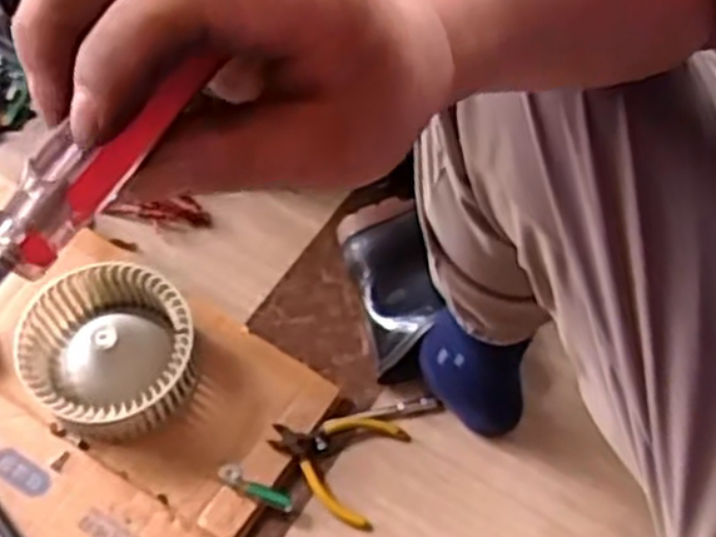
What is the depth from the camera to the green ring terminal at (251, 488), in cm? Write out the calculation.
Opposite edges: (219, 468), (292, 510)
True span across the view ≈ 7.2 cm
Span in pixels = √((292 − 219)² + (510 − 468)²) = 84 px
Focal length ≈ 940 px
Distance = focal length × true span ÷ span in pixels = 940 × 7.2 ÷ 84 = 80.6 cm
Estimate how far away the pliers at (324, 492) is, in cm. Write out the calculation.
Opposite edges: (268, 441), (410, 440)
True span across the view ≈ 12.7 cm
Span in pixels = √((410 − 268)² + (441 − 440)²) = 142 px
Distance = focal length × true span ÷ span in pixels = 940 × 12.7 ÷ 142 = 84.1 cm
